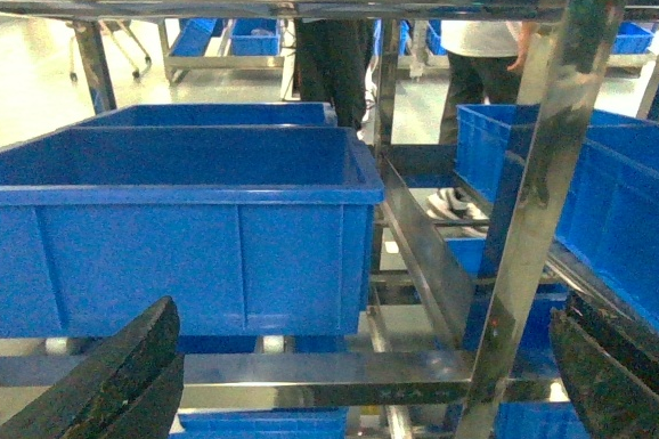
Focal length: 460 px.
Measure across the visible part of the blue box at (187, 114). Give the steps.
Actual size ≈ 45.2 cm
Edges: (97, 115), (334, 114)
Apparent size = √((334 - 97)² + (115 - 114)²) = 237 px
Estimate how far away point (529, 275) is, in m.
0.369
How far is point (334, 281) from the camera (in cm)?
47.5
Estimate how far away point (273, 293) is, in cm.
47.7
